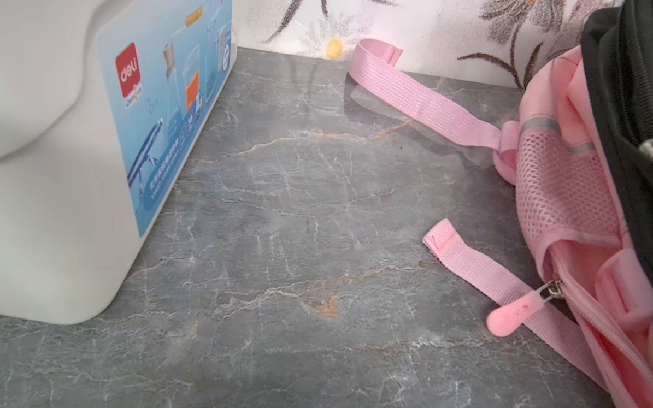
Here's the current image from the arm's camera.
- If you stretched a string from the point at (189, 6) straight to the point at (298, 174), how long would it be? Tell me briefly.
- That's roughly 112 mm.
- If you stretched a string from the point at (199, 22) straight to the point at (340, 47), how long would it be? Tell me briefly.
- That's roughly 228 mm.
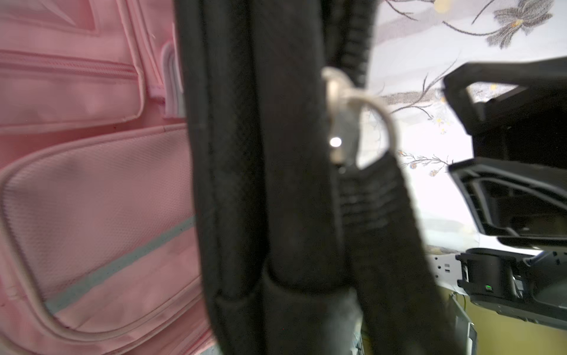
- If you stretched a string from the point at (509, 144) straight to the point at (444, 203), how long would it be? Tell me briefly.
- That's roughly 684 mm.
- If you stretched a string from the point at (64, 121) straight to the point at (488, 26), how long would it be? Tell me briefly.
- That's roughly 758 mm.
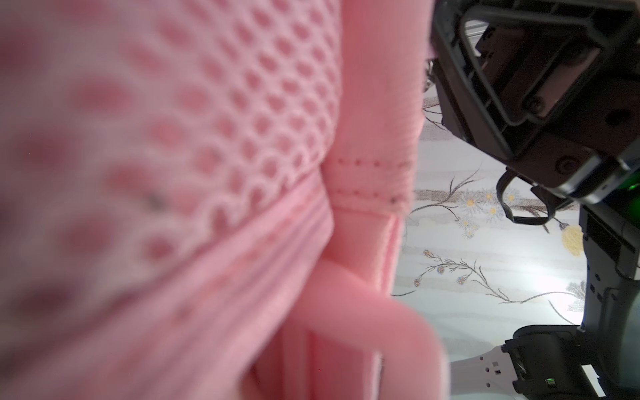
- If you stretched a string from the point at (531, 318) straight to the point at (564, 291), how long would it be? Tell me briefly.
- That's roughly 109 mm.
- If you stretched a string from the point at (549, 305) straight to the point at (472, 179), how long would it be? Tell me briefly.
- That's roughly 381 mm.
